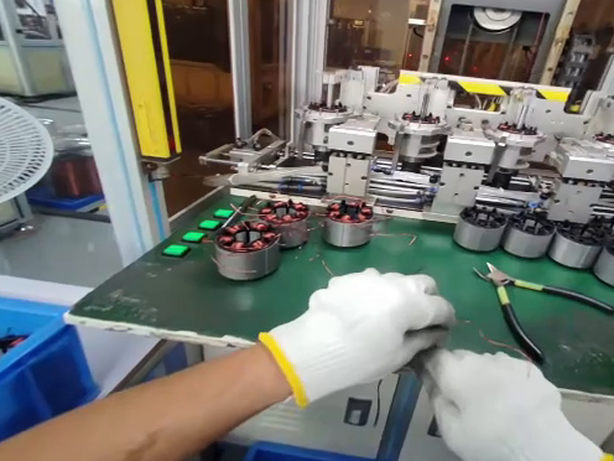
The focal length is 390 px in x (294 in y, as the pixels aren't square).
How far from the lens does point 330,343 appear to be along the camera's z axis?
26.9 cm

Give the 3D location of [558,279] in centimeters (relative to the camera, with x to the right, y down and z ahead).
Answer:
(33.4, 9.1, 48.7)

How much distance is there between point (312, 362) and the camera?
26.7 centimetres

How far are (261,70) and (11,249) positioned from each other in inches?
86.26

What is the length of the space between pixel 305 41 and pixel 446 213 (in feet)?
2.87

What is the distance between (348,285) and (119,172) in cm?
42.3

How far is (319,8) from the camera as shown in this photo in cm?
96.7

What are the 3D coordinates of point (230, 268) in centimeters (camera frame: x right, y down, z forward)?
(-7.4, 4.8, 46.7)

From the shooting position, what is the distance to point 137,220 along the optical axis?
0.64m

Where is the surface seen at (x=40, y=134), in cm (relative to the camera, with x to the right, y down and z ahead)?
(-44.4, -22.7, 75.6)

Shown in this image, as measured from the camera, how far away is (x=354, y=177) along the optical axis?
0.53 meters

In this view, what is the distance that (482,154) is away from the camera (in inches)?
17.33

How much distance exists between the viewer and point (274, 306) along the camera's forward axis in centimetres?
53.1

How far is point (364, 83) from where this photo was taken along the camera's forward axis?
0.65 m

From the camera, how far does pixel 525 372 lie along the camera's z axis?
28.3 centimetres
